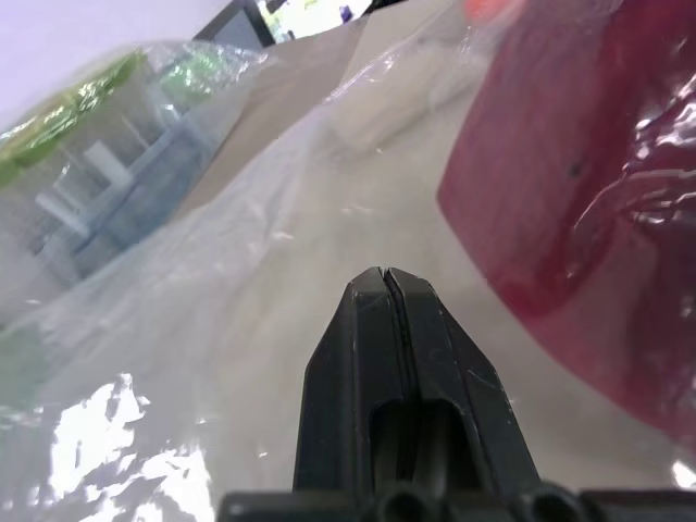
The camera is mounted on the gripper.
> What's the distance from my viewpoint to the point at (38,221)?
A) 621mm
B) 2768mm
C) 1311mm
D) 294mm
D
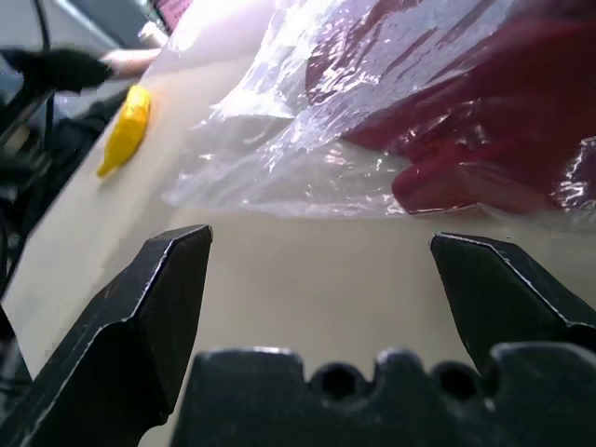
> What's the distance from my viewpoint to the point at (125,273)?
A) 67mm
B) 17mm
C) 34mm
A
